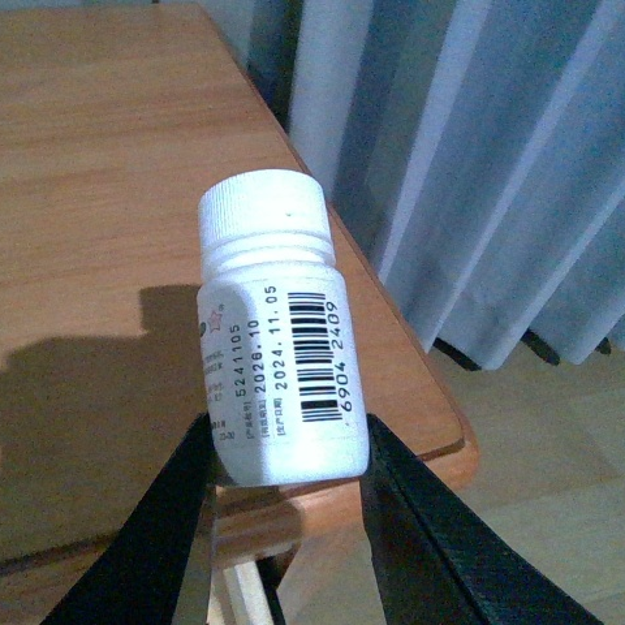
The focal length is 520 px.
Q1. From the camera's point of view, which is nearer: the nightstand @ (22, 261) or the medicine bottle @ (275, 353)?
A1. The medicine bottle.

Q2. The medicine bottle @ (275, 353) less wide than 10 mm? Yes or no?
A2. No.

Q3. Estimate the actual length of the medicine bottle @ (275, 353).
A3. About 5.6 cm.

